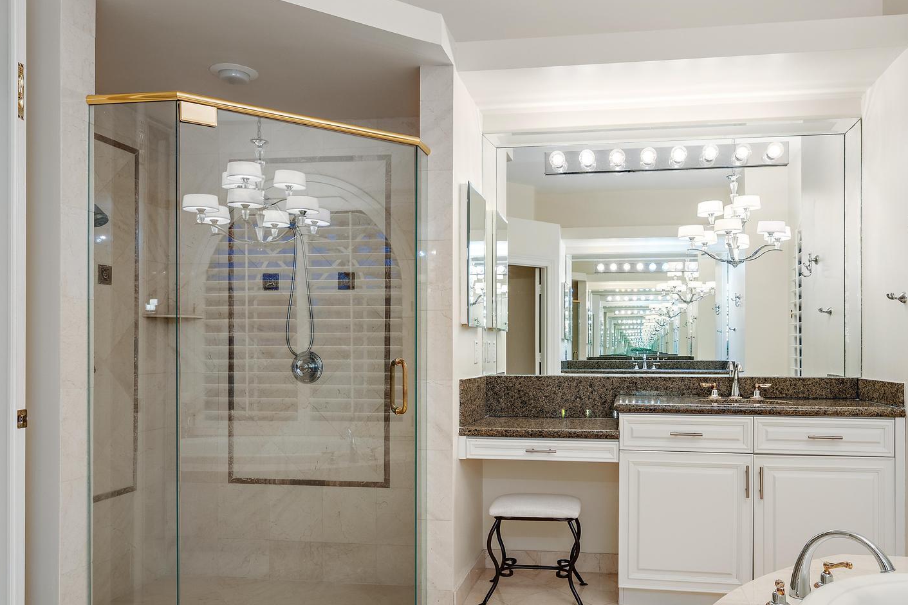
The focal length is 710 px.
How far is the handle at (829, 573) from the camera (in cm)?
207.7
